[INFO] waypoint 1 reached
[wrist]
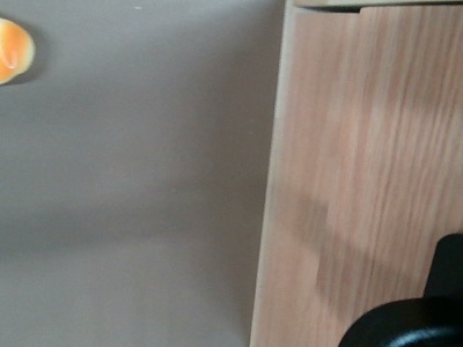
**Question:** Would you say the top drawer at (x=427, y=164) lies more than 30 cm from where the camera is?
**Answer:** no

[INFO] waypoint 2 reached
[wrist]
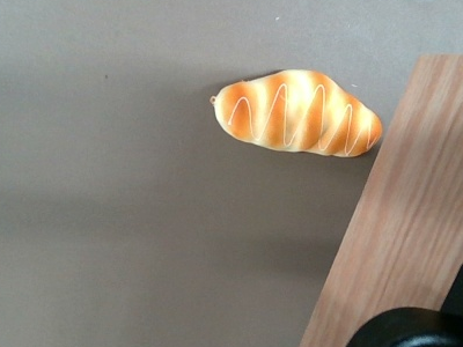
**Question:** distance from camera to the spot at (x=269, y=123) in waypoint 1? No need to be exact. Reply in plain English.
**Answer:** I'd say 37 cm.

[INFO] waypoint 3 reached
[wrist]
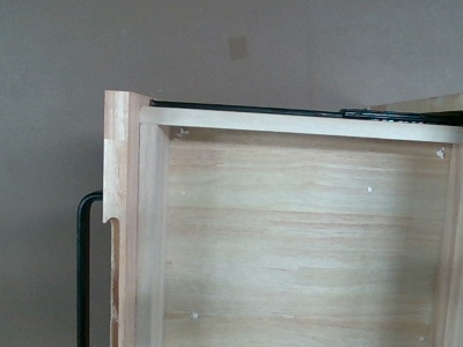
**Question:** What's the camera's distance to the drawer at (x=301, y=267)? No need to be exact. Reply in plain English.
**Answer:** 42 cm from the camera.

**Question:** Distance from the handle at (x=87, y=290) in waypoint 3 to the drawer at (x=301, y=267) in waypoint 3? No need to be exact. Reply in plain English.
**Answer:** Just about 19 cm.

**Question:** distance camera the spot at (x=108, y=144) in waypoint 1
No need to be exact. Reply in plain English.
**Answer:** 35 cm, roughly.

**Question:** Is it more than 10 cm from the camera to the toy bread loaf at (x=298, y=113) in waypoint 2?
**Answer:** yes

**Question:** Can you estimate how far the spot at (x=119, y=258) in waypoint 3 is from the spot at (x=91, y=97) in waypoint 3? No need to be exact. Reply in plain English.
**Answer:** Roughly 35 cm in a straight line.

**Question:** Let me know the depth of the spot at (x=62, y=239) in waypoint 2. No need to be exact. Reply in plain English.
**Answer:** 37 cm from the camera.

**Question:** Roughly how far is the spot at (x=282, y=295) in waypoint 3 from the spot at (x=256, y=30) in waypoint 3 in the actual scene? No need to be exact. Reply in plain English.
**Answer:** approx 36 cm

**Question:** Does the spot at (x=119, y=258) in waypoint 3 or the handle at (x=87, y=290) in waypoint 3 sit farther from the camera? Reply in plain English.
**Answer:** The handle at (x=87, y=290) in waypoint 3, it's more distant.

